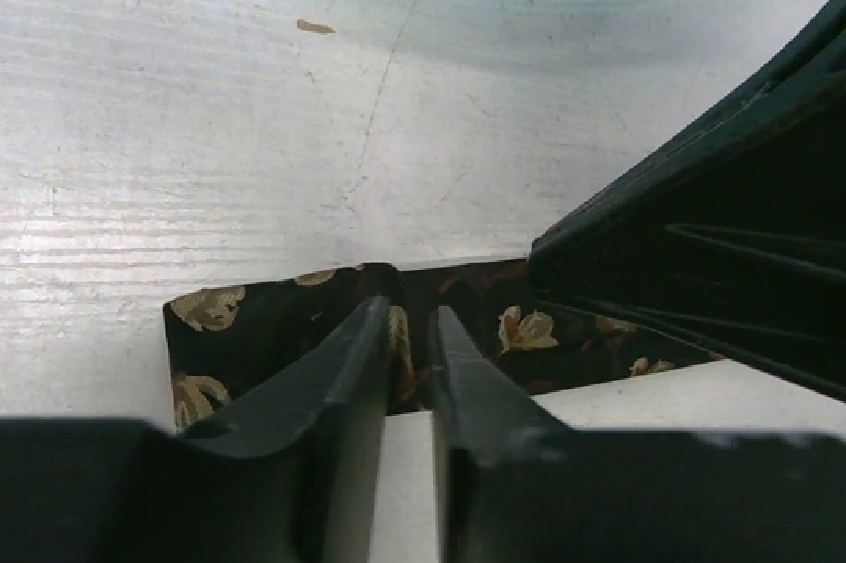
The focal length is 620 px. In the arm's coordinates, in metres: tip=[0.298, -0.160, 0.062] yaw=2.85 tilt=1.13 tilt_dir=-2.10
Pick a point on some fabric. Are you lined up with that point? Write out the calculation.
Fabric: at (231, 336)
Spot straight below the gripper: (343, 326)
Gap right in the picture ≈ -0.034 m
Gap up in the picture ≈ -0.005 m
Picture right, in the arm's axes = (cos(yaw), sin(yaw)) = (cos(2.85), sin(2.85)) = (-0.958, 0.287)
Picture up, in the arm's axes = (-sin(yaw), cos(yaw)) = (-0.287, -0.958)
Move = gap right · picture right + gap up · picture up = -0.034 · (-0.958, 0.287) + (-0.005) · (-0.287, -0.958) = (0.034, -0.005) m
New position = tip + move = (0.298, -0.160) + (0.034, -0.005) = (0.332, -0.165) m
Distance to move = √(0.034² + (-0.005)²) = 0.034 m
Lined up (within 0.02 m)? 0.034 ≥ 0.02, so no
